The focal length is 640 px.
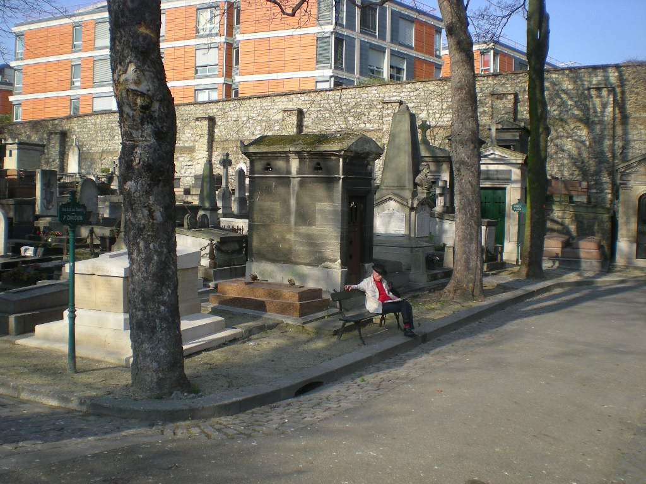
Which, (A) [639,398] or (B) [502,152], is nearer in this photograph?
(A) [639,398]

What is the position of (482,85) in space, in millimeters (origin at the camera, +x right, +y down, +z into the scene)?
(6389, -6263, 25719)

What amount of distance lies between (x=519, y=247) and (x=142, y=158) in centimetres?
1602

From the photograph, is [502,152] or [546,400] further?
[502,152]

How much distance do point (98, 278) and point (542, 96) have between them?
12.1 meters

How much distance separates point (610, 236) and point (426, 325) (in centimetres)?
1360

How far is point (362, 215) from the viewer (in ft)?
36.9

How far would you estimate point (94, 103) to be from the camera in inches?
1972

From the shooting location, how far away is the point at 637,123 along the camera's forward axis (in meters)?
22.4

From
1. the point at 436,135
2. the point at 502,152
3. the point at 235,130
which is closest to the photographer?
the point at 502,152

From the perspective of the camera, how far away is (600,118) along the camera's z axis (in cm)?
2308

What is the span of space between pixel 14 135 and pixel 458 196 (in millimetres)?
36957

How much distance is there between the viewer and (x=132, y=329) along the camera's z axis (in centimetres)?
600

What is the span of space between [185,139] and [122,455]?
30.5 m

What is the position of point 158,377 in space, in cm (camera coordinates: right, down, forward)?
(-151, 125, 593)

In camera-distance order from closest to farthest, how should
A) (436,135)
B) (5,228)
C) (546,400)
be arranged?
(546,400) < (5,228) < (436,135)

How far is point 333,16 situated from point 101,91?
19.9 metres

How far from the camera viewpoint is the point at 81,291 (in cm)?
791

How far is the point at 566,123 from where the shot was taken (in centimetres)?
2377

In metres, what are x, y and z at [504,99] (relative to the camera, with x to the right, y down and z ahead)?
(7.04, -5.52, 24.98)

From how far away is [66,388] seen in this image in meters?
6.21

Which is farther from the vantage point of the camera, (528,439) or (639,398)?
(639,398)

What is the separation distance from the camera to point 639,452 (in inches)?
202
